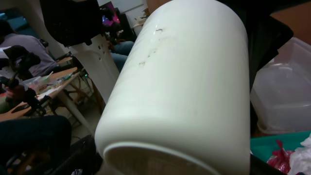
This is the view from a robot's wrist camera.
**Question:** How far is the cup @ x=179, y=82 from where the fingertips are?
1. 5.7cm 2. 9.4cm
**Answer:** 1

